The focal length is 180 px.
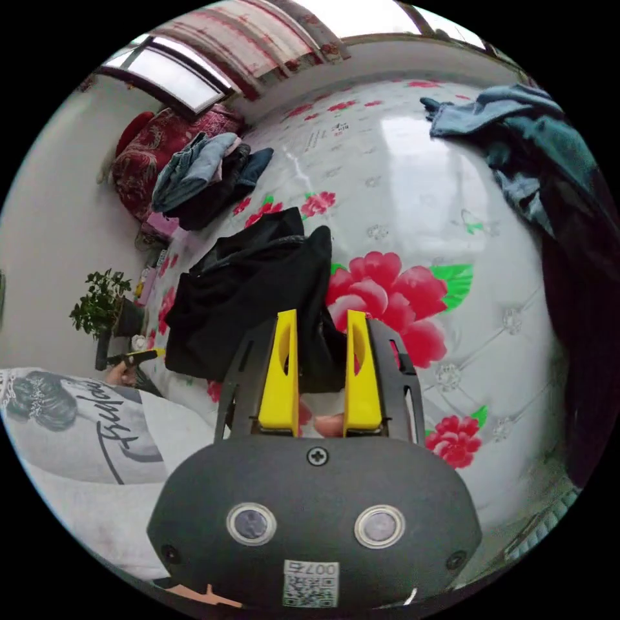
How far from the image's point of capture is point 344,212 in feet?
1.22

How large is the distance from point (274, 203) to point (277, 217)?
0.400 ft

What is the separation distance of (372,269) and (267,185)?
57.6 centimetres

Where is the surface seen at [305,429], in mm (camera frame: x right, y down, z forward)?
(-4, 205, 286)

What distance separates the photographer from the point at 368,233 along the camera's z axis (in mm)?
329

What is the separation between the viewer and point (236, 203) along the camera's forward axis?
670mm

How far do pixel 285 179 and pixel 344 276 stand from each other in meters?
0.48

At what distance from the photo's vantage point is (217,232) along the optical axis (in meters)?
0.67

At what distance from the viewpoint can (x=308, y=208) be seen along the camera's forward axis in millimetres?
433

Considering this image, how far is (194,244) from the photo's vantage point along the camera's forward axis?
772mm

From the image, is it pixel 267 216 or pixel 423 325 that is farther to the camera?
pixel 267 216

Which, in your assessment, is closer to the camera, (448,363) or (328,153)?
(448,363)

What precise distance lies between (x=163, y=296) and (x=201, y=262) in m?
0.52

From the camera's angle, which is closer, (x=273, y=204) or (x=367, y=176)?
(x=367, y=176)

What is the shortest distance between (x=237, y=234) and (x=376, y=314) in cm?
48.6

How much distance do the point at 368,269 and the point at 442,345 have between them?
17.8 centimetres

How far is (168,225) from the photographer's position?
3.219 ft

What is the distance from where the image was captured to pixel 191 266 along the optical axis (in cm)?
71.1

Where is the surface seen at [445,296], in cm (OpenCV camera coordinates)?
(21.5, -2.8, 23.5)

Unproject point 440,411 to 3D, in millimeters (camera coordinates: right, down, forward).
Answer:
(192, 139, 198)

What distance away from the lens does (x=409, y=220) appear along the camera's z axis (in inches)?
11.54

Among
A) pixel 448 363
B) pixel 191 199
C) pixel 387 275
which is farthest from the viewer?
pixel 191 199

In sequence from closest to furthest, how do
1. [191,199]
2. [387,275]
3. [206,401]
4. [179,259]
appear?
[387,275] < [206,401] < [191,199] < [179,259]
